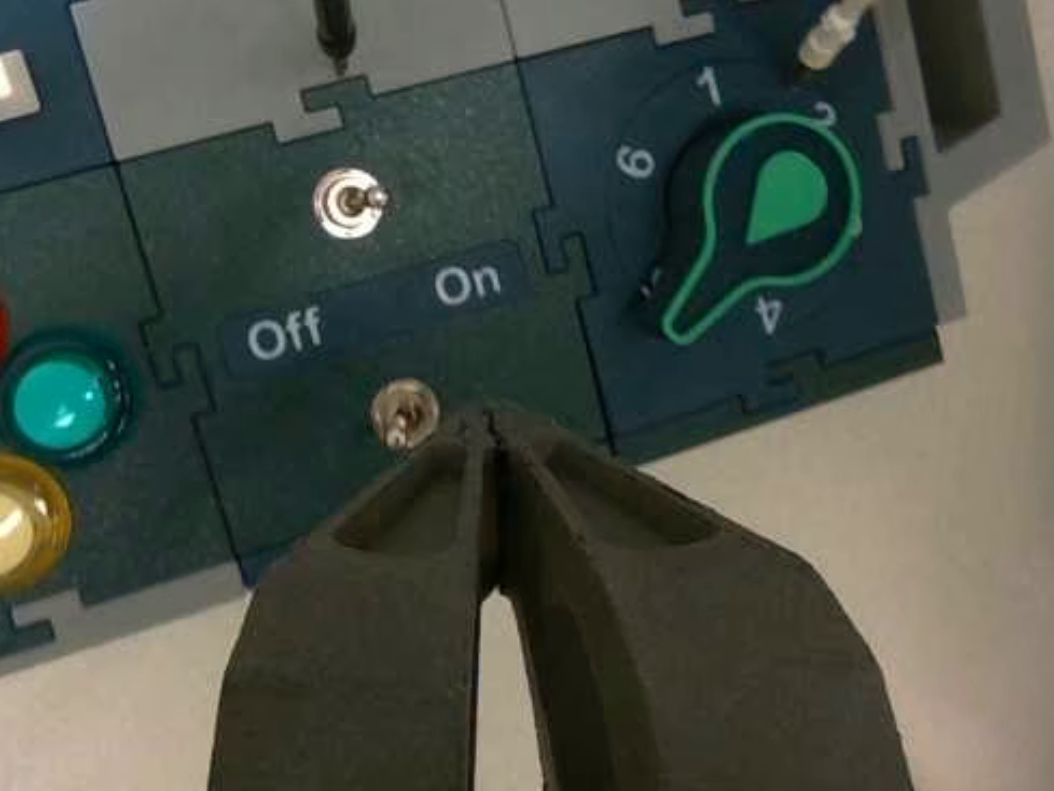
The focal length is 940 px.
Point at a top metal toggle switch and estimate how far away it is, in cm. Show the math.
Location: (350, 205)
Edges: (313, 204), (386, 204)
Apparent size = 386 - 313 = 73 px
True size ≈ 1.8 cm
Distance = focal length * true size / apparent size = 940 * 1.8 / 73 = 23.2 cm
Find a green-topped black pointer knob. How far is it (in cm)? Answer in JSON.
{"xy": [772, 223], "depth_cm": 22.6}
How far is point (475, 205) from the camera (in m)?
0.234
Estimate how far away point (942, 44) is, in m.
0.257
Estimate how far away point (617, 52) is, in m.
0.238
